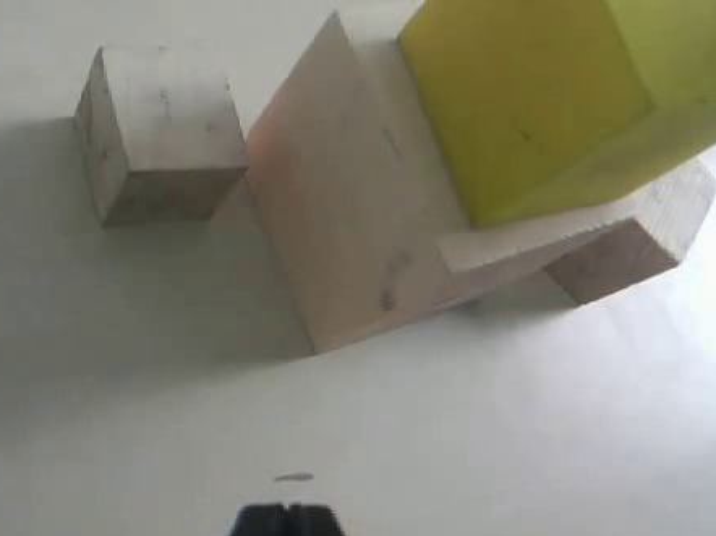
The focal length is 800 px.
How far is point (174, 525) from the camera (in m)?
0.24
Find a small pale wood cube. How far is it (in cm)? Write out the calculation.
Position in the image: (156, 117)
Edges: (155, 47), (165, 220)
Size in the image = sqrt((165 - 155)^2 + (220 - 47)^2) = 173 px
Real size: about 5.2 cm
Distance from the camera = focal length * real size / size in the image = 800 * 5.2 / 173 = 24.0 cm
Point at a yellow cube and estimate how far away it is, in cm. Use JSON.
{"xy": [564, 104], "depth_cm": 17.7}
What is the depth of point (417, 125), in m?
0.21
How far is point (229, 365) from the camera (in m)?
0.26
